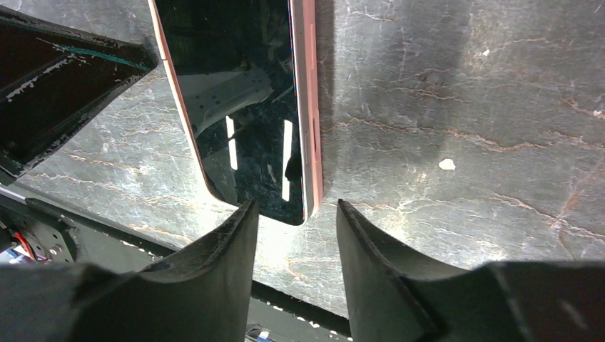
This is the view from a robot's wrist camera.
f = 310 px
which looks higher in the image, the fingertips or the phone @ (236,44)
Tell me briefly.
The phone @ (236,44) is higher in the image.
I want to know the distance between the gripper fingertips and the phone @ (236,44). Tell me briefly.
The phone @ (236,44) is located 8.1 cm from the end effector's fingertips.
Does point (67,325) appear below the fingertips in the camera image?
Yes.
